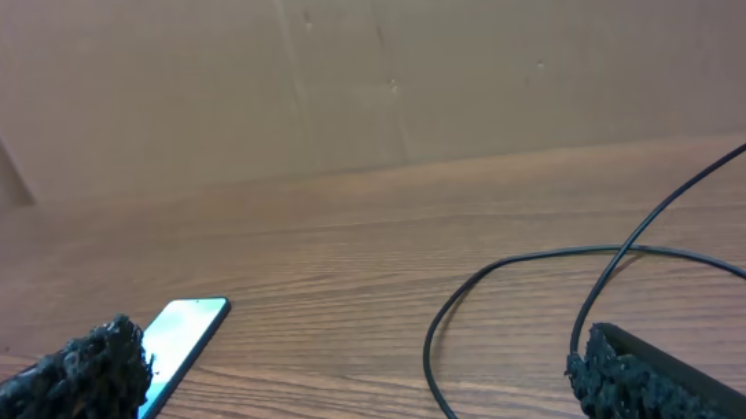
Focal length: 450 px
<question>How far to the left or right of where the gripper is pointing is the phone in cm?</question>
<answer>left: 18.1</answer>
